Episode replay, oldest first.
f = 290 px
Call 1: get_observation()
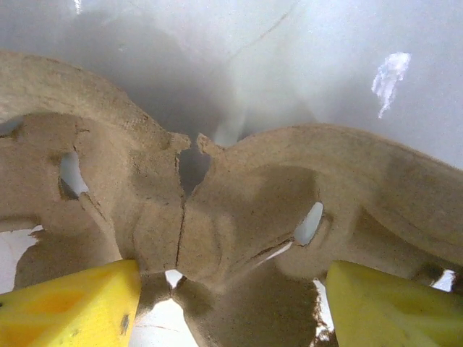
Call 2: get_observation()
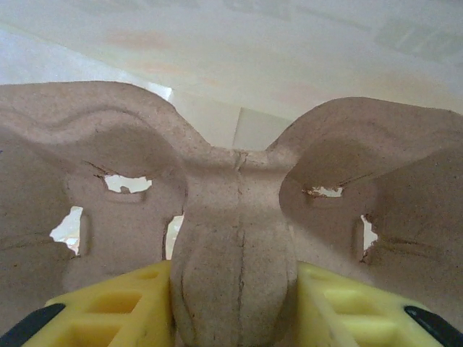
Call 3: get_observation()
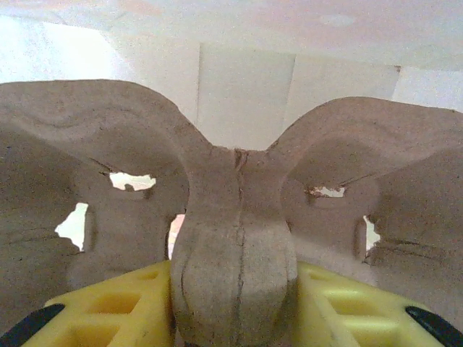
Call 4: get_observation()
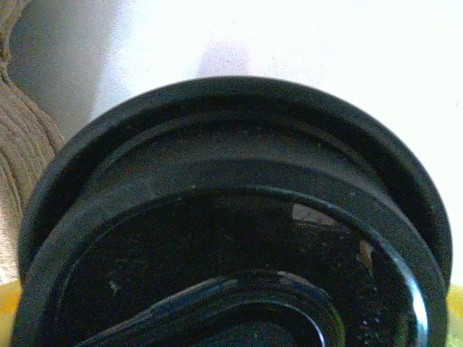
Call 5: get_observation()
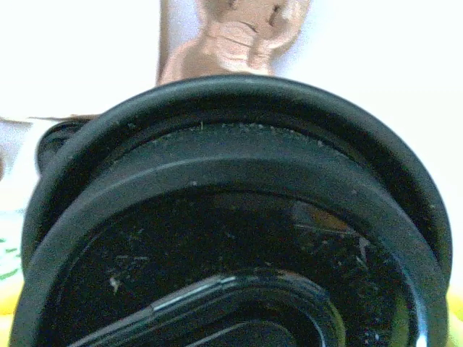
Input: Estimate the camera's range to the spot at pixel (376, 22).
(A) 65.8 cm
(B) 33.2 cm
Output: (B)
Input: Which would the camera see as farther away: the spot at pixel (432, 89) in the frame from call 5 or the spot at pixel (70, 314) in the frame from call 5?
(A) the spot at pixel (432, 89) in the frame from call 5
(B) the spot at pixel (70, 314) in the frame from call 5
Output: (A)
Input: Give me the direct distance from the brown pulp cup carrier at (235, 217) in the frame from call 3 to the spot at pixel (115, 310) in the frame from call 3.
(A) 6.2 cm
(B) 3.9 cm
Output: (B)
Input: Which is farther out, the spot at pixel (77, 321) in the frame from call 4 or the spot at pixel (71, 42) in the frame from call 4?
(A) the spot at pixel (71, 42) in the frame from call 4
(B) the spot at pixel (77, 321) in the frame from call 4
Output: (A)
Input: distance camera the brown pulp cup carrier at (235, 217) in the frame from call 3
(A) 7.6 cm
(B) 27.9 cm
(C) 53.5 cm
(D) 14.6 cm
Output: (A)
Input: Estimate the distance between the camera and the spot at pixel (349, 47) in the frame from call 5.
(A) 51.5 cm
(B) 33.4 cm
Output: (B)
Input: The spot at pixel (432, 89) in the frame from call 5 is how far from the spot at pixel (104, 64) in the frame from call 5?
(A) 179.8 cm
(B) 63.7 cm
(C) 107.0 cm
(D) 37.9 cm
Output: (D)
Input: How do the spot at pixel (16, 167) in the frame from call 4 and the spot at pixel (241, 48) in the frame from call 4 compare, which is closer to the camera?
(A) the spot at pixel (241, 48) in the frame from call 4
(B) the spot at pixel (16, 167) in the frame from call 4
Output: (B)
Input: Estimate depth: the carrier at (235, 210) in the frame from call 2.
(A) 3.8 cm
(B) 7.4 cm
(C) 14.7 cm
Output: (B)
